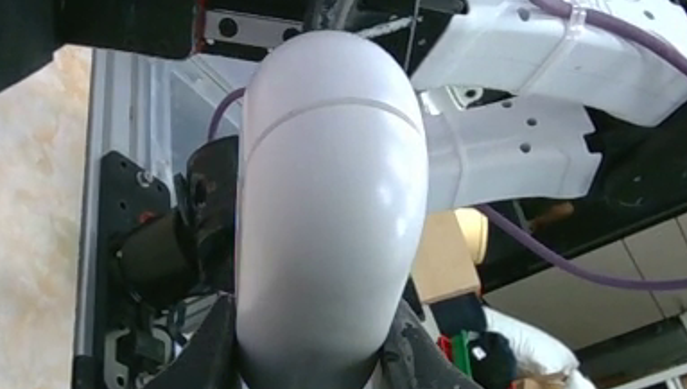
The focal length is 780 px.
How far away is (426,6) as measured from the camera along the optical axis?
34.0 centimetres

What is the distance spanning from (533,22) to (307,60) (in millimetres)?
307

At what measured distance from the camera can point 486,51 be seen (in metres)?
0.38

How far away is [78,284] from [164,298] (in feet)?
0.19

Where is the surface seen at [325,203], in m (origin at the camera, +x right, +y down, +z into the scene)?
(-0.002, 0.001, 0.092)

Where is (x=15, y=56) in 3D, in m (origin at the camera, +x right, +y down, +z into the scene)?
(-0.085, -0.035, 0.197)

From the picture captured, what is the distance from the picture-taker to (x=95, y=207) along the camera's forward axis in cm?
55.4

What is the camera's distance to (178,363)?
108mm

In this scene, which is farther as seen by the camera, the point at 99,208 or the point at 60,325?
the point at 99,208

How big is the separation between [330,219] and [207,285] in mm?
435

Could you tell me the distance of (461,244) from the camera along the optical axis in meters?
2.92

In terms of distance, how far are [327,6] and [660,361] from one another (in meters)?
4.46

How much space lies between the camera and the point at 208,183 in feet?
1.60

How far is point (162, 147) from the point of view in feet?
2.21

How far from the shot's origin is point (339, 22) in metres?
0.18

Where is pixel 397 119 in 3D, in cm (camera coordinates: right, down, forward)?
(0.7, -0.9, 9.7)

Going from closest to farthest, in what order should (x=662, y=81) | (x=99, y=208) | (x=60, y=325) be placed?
(x=662, y=81) → (x=60, y=325) → (x=99, y=208)

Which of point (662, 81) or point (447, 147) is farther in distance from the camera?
point (447, 147)

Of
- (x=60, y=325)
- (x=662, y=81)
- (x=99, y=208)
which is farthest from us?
(x=99, y=208)

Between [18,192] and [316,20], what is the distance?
0.38 m

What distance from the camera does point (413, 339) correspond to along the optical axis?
12.1 cm
